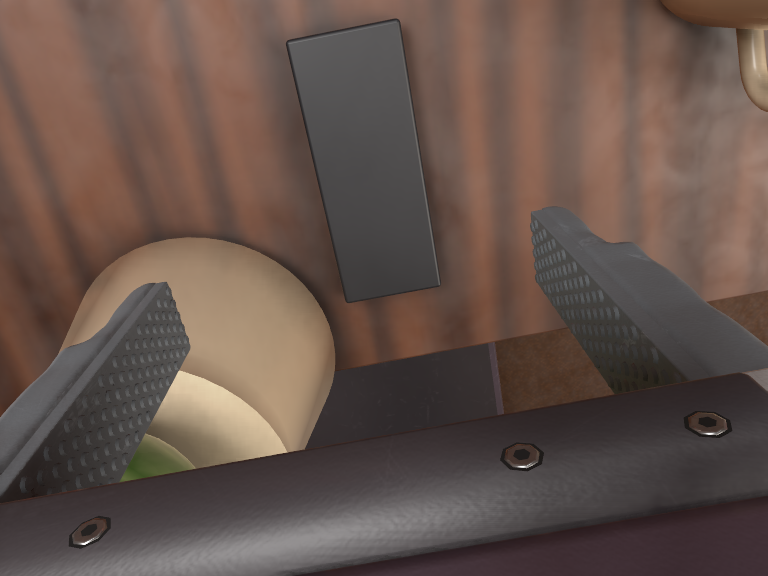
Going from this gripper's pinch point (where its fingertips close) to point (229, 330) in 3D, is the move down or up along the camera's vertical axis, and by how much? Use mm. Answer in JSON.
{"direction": "down", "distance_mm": 21}

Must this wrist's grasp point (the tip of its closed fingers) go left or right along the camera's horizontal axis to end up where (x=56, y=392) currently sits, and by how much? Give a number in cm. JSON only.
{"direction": "left", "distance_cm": 6.0}

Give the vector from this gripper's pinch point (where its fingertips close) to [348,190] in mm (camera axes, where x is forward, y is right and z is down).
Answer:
(126, -9, -49)

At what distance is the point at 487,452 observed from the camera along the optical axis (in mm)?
69

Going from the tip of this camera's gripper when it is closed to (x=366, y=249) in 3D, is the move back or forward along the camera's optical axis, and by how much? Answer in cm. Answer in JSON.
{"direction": "forward", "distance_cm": 14.0}

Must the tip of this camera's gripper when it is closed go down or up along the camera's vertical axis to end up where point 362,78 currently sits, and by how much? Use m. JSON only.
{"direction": "up", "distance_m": 0.099}

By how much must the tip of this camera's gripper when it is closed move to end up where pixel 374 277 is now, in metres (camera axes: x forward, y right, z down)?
(0.147, 0.004, -0.004)

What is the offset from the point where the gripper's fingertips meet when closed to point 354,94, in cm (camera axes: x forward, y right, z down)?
(10.7, -0.5, -9.2)

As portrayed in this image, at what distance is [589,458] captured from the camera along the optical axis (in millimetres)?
65

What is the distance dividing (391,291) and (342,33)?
135 mm

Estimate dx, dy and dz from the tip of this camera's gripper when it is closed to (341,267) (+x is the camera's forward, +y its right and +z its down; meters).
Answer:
(0.143, -0.014, -0.009)

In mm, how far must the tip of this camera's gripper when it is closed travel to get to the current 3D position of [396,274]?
147

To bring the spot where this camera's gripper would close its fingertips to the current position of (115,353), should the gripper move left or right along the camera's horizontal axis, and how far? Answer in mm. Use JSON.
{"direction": "left", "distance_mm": 55}

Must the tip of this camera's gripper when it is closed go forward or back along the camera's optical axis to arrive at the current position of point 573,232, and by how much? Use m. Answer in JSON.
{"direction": "back", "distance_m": 0.030}

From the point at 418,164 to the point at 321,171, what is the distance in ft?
0.163

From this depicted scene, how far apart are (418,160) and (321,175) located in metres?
0.050

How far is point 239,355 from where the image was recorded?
0.863 ft

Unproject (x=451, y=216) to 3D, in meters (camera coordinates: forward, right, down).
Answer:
(0.335, 0.038, -0.040)

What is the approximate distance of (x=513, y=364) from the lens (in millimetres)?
1304

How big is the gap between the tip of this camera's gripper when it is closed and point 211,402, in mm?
91
